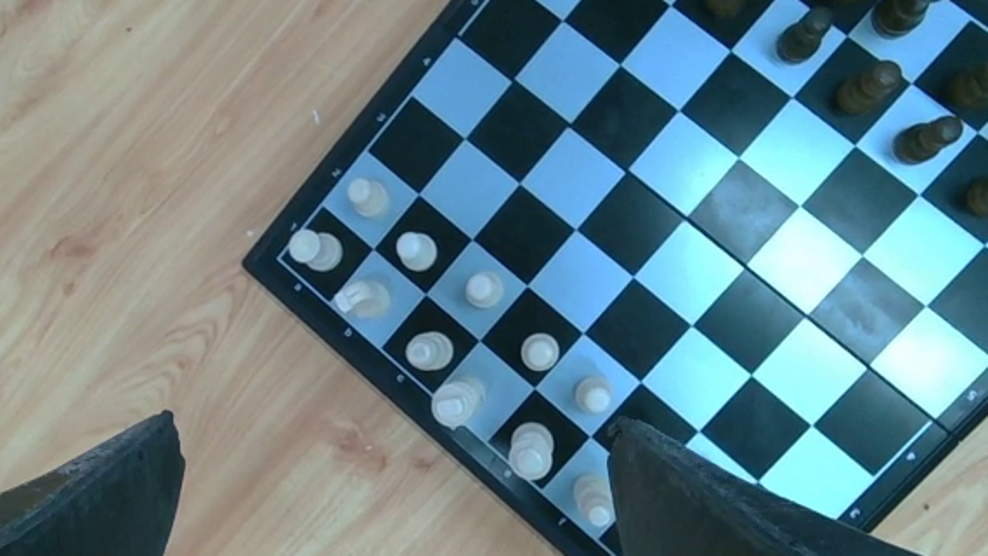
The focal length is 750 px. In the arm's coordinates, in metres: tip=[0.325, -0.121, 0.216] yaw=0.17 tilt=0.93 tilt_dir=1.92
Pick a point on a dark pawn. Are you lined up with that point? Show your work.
Dark pawn: pixel (931, 135)
Where the gripper would land if it went straight down: (489, 394)
Offset right in the picture: about 0.166 m
Offset up in the picture: about 0.101 m
Picture right, in the arm's axes = (cos(yaw), sin(yaw)) = (cos(0.17), sin(0.17)) = (0.986, 0.169)
Picture up, in the arm's axes = (-sin(yaw), cos(yaw)) = (-0.169, 0.986)
Move = offset right * picture right + offset up * picture up = 0.166 * (0.986, 0.169) + 0.101 * (-0.169, 0.986) = (0.147, 0.128) m
New position = tip + move = (0.325, -0.121) + (0.147, 0.128) = (0.472, 0.007) m
Distance to move = sqrt(0.147^2 + 0.128^2) = 0.195 m
Lined up (within 0.02 m)? 0.195 >= 0.02, so no
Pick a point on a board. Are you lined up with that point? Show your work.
Board: pixel (758, 271)
Where the gripper would land if it went straight down: (489, 394)
Offset right in the picture: about 0.110 m
Offset up in the picture: about 0.053 m
Picture right, in the arm's axes = (cos(yaw), sin(yaw)) = (cos(0.17), sin(0.17)) = (0.986, 0.169)
Picture up, in the arm's axes = (-sin(yaw), cos(yaw)) = (-0.169, 0.986)
Move = offset right * picture right + offset up * picture up = 0.110 * (0.986, 0.169) + 0.053 * (-0.169, 0.986) = (0.100, 0.071) m
New position = tip + move = (0.325, -0.121) + (0.100, 0.071) = (0.425, -0.050) m
Distance to move = sqrt(0.100^2 + 0.071^2) = 0.123 m
Lined up (within 0.02 m)? 0.123 >= 0.02, so no
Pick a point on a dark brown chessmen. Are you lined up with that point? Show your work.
Dark brown chessmen: pixel (978, 87)
Where the gripper would land if it went straight down: (489, 394)
Offset right in the picture: about 0.184 m
Offset up in the picture: about 0.122 m
Picture right, in the arm's axes = (cos(yaw), sin(yaw)) = (cos(0.17), sin(0.17)) = (0.986, 0.169)
Picture up, in the arm's axes = (-sin(yaw), cos(yaw)) = (-0.169, 0.986)
Move = offset right * picture right + offset up * picture up = 0.184 * (0.986, 0.169) + 0.122 * (-0.169, 0.986) = (0.161, 0.151) m
New position = tip + move = (0.325, -0.121) + (0.161, 0.151) = (0.486, 0.030) m
Distance to move = sqrt(0.161^2 + 0.151^2) = 0.221 m
Lined up (within 0.02 m)? 0.221 >= 0.02, so no
